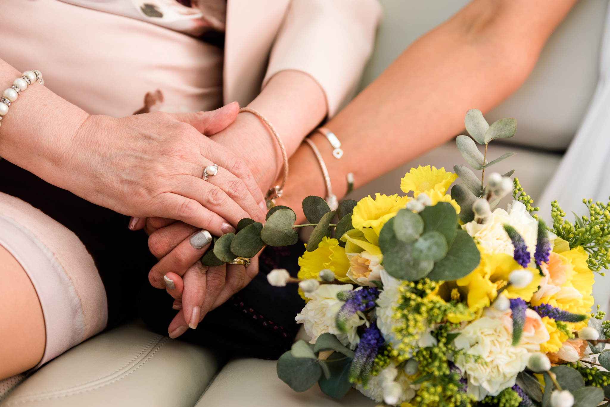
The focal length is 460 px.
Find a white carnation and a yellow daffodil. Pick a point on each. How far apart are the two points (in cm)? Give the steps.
White carnation: pixel (498, 233), depth ≈ 28.8 cm
Yellow daffodil: pixel (493, 281), depth ≈ 28.9 cm
Gap across the image ≈ 3.0 cm
Depth gap = 28.9 - 28.8 = 0.1 cm
Total distance = √(gap across the image² + depth gap²) = √(3.0² + 0.1²) = 3.0 cm
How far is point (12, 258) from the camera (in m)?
0.345
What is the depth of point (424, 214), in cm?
26.9
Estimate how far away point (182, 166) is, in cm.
38.5
